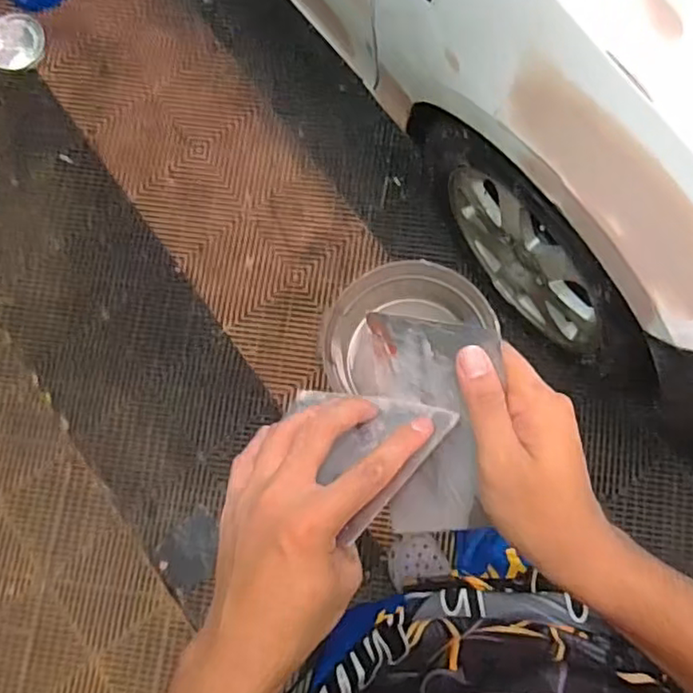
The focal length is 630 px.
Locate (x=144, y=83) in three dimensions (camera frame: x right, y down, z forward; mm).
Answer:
(-495, -651, 1577)

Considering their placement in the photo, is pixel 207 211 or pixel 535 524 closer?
pixel 535 524

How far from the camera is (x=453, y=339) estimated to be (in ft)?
1.216

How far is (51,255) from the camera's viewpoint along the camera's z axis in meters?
1.522

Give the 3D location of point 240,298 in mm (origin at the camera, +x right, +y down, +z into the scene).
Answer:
(-242, -112, 1484)

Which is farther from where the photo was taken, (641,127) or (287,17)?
(287,17)

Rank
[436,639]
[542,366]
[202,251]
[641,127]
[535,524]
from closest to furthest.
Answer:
1. [535,524]
2. [436,639]
3. [641,127]
4. [542,366]
5. [202,251]

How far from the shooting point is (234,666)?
325mm

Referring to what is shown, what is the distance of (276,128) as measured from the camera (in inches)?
60.16

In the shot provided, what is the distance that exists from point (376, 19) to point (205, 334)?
0.828 m

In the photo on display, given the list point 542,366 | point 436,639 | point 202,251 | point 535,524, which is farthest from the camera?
point 202,251

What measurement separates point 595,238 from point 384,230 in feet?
2.521

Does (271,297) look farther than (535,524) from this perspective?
Yes

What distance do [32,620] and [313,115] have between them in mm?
1279

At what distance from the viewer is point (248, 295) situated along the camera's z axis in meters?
1.482

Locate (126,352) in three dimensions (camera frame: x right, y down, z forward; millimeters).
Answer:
(-502, 11, 1495)

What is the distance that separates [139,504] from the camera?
145.5cm

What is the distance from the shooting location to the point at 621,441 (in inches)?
51.44

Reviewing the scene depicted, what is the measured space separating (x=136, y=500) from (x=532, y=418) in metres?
1.296

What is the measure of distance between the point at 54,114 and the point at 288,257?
0.688m

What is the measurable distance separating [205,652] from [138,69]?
61.74 inches

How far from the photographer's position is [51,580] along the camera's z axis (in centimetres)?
143.8

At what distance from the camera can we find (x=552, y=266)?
3.473 feet
